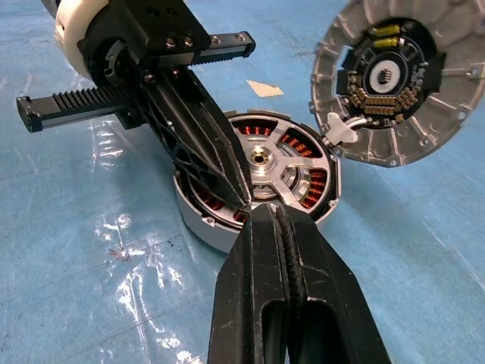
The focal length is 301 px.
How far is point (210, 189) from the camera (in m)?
0.146
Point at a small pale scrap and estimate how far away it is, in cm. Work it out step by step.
Pixel: (265, 89)
Opposite edges: (251, 87), (281, 95)
Size in pixels = √((281 − 251)² + (95 − 87)²) = 31 px
Real size ≈ 3.0 cm
Depth = focal length × real size ÷ size in pixels = 301 × 3.0 ÷ 31 = 29.1 cm
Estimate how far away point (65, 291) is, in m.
0.153
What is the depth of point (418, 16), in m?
0.130
